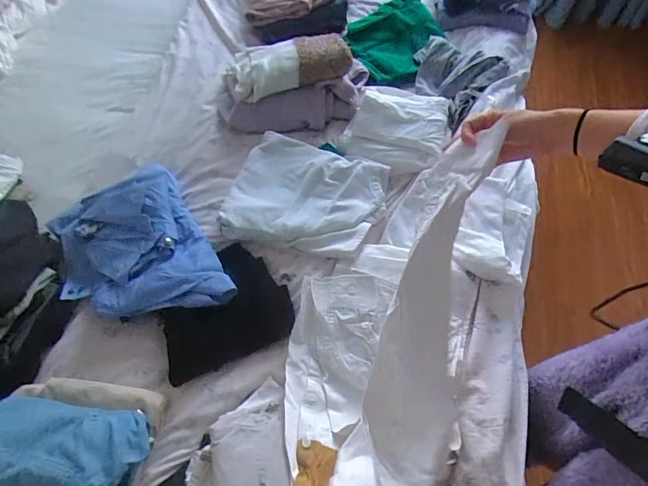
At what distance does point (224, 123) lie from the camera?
97.0 cm

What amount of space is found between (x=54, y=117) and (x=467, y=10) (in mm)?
1240

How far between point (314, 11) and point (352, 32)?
0.13 m

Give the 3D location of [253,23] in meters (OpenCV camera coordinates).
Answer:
(-0.204, -0.634, 1.191)

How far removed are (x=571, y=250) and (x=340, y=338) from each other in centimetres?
126.5

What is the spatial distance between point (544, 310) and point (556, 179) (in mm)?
515

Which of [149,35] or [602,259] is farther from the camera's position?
[602,259]

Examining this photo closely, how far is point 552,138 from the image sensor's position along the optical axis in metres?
0.55

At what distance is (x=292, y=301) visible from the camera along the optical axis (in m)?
0.79

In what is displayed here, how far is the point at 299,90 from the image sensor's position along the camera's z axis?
0.95 m

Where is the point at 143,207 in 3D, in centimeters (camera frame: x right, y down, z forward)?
(-36.1, -7.0, 82.6)

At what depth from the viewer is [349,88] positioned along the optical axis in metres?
0.98

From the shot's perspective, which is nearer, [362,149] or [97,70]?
[362,149]

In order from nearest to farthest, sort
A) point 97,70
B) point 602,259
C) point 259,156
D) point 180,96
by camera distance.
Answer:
1. point 259,156
2. point 180,96
3. point 97,70
4. point 602,259

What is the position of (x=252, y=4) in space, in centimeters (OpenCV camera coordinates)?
(-20.2, -67.1, 116.2)

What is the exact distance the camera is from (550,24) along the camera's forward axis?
219.6 cm

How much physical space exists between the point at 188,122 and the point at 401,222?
579mm

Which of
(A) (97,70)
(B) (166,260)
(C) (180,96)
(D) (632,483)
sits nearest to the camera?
(D) (632,483)

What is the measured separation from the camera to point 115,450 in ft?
1.94

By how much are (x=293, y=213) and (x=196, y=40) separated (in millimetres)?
657

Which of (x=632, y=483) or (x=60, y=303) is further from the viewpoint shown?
(x=60, y=303)

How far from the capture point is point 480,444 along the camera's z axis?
1.948ft

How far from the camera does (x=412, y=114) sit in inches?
36.51
